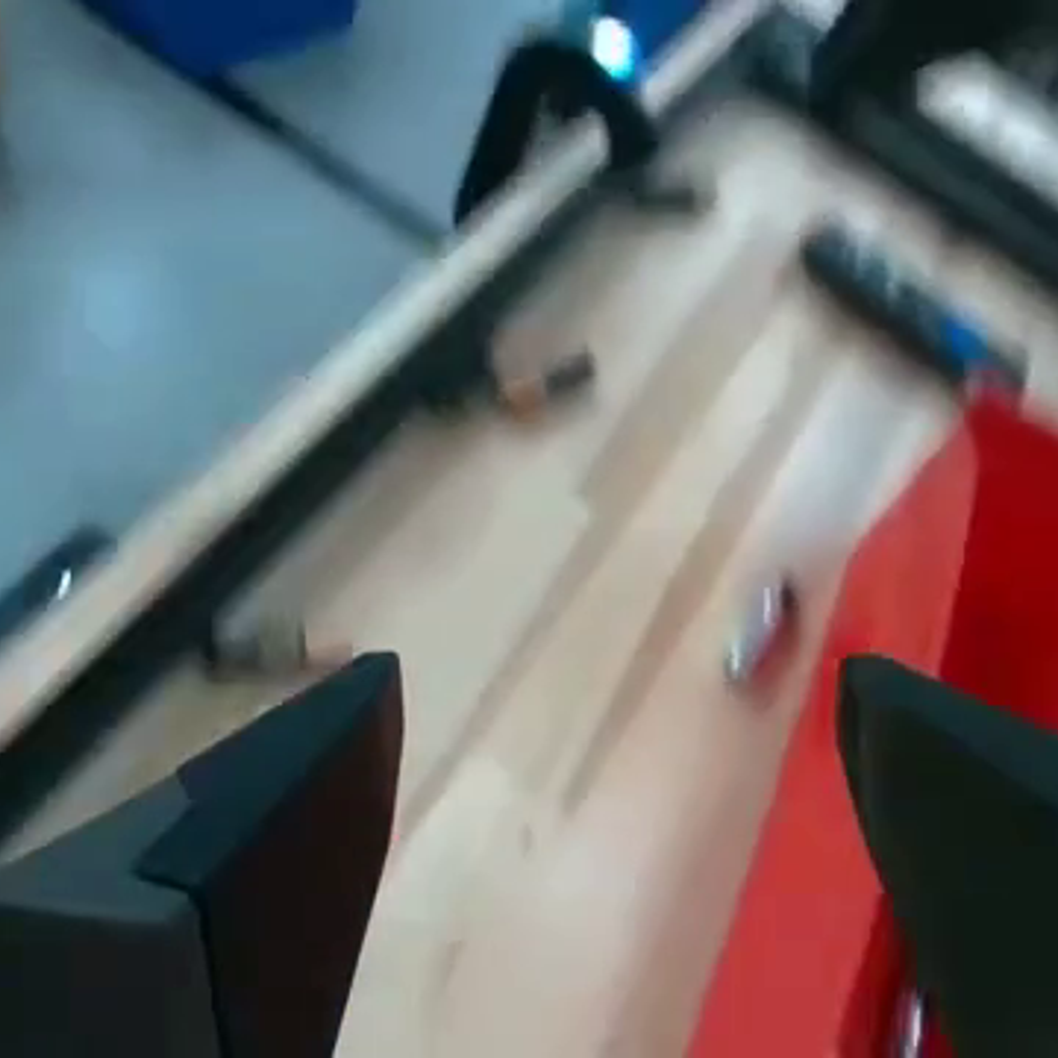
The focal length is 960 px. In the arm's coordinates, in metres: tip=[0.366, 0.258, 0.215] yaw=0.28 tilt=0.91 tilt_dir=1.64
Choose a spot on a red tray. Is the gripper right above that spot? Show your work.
Red tray: pixel (1015, 583)
Spot straight below the gripper: (399, 952)
Offset right in the picture ≈ 0.246 m
Offset up in the picture ≈ 0.150 m
Picture right, in the arm's axes = (cos(yaw), sin(yaw)) = (cos(0.28), sin(0.28)) = (0.961, 0.276)
Picture up, in the arm's axes = (-sin(yaw), cos(yaw)) = (-0.276, 0.961)
Move = offset right × picture right + offset up × picture up = 0.246 × (0.961, 0.276) + 0.150 × (-0.276, 0.961) = (0.195, 0.212) m
Target = tip + move = (0.366, 0.258) + (0.195, 0.212) = (0.561, 0.470) m
Distance to move = √(0.195² + 0.212²) = 0.288 m
Lined up (within 0.02 m)? 0.288 ≥ 0.02, so no
